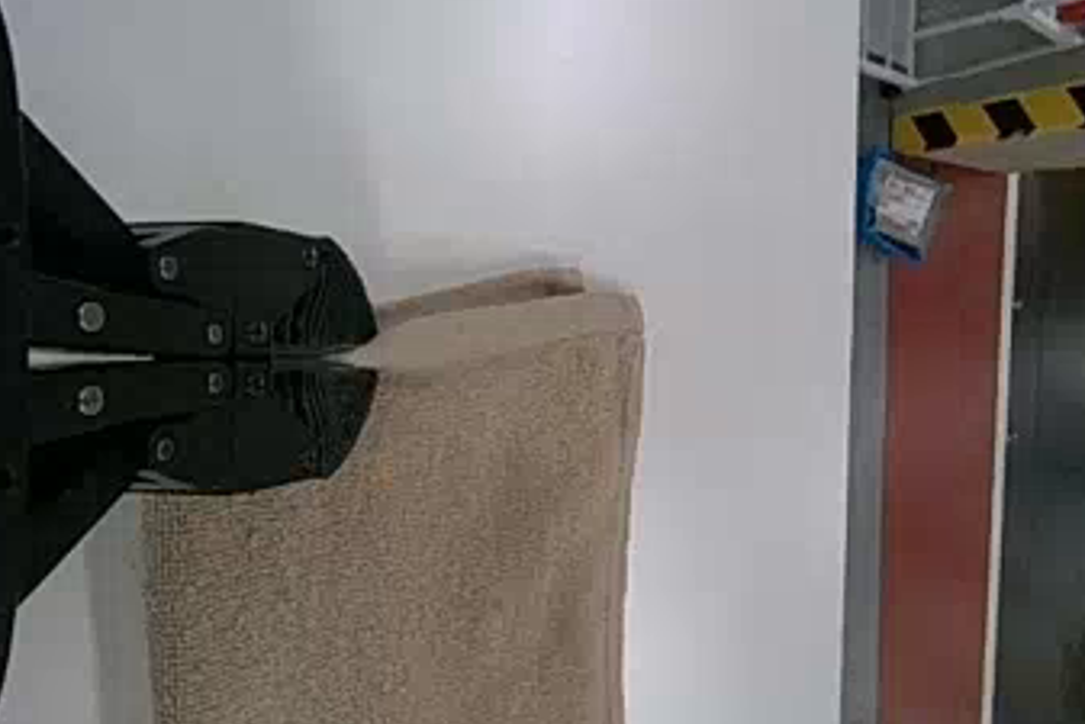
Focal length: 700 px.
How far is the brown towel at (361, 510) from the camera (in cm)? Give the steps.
Physical size: about 16.9 cm
Edge pixels: (146, 510), (626, 510)
Apparent size = 626 - 146 = 480 px
Depth = focal length * physical size / apparent size = 700 * 16.9 / 480 = 24.6 cm
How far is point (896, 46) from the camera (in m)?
1.786
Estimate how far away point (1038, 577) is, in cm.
305.3
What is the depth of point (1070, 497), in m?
3.258
